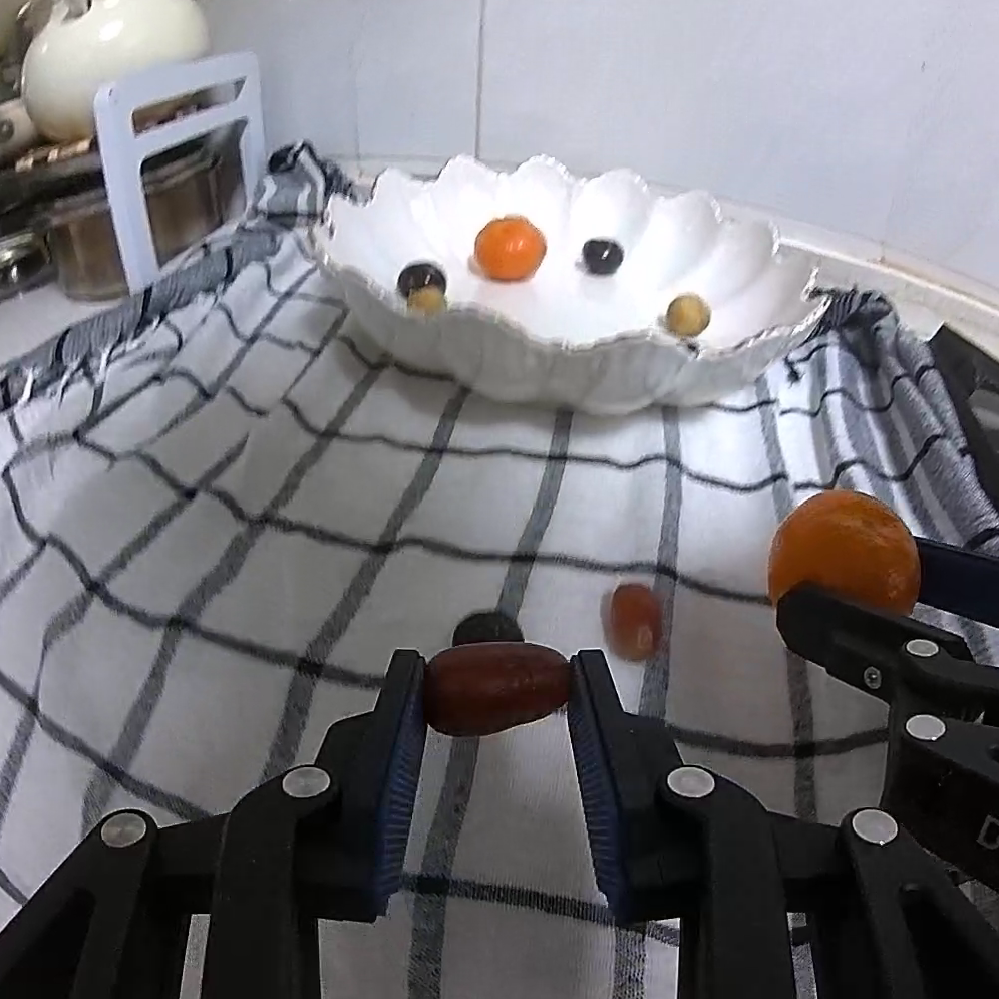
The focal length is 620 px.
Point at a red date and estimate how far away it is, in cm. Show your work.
Pixel: (496, 704)
Edge pixels: (495, 641), (499, 732)
Size in the image = sqrt((499 - 495)^2 + (732 - 641)^2) = 91 px
Real size ≈ 1.8 cm
Distance = focal length * real size / size in the image = 620 * 1.8 / 91 = 12.3 cm
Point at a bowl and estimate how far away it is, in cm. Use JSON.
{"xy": [565, 351], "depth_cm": 22.3}
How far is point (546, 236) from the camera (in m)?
0.41
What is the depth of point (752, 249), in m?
0.35
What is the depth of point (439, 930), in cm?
13.3
